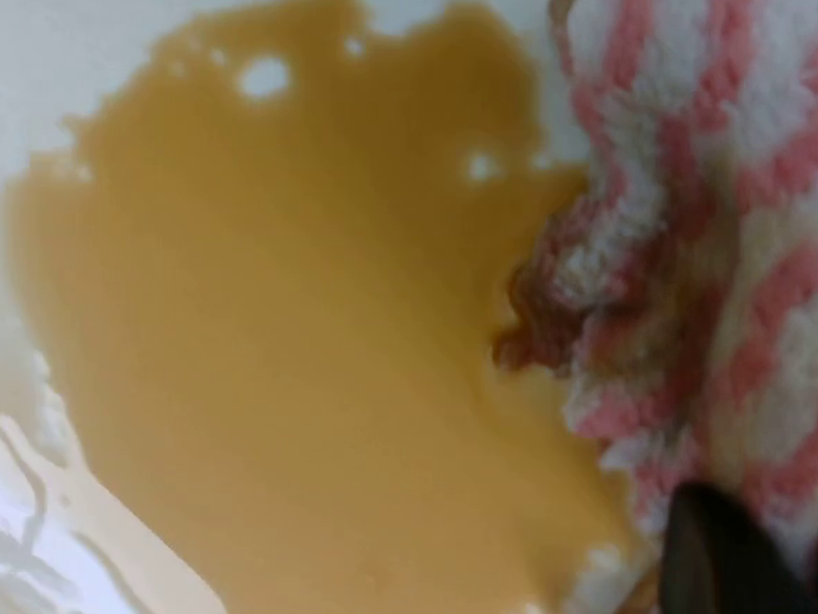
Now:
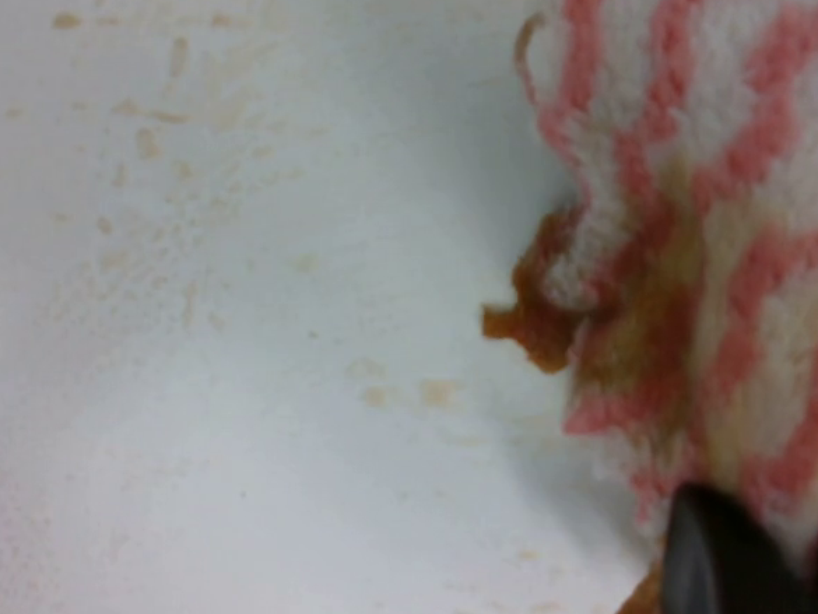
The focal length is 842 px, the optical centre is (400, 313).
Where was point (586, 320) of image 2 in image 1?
moved
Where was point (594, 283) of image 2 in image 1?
moved
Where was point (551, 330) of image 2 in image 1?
moved
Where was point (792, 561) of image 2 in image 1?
on the gripper
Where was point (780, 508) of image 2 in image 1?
on the gripper
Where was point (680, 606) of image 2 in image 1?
on the gripper
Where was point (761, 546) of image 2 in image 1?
on the gripper
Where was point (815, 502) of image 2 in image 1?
moved
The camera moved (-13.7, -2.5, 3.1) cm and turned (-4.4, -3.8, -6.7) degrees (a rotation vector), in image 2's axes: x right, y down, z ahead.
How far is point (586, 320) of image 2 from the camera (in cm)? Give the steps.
Match in image 1: it moved, so can't triangulate
Estimated depth ≈ 13.6 cm
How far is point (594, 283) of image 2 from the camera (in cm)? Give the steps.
Match in image 1: it moved, so can't triangulate
Estimated depth ≈ 13.3 cm
